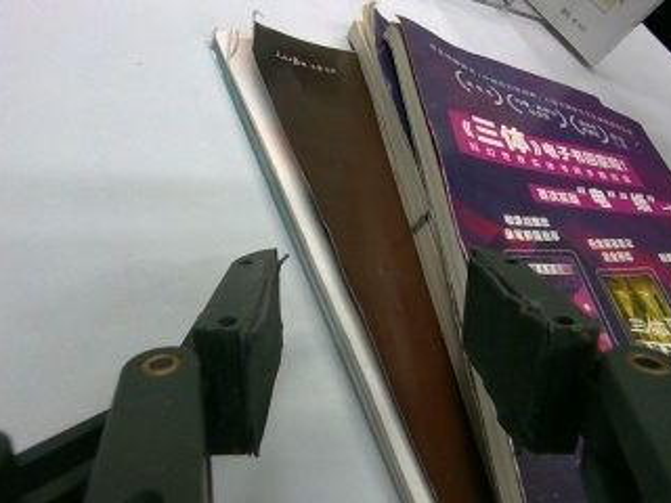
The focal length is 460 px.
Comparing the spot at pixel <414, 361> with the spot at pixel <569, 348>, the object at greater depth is the spot at pixel <414, 361>.
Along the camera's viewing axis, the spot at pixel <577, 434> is 7 cm out.
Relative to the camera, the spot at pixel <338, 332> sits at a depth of 14 cm.
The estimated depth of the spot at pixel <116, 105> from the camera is 15 cm.
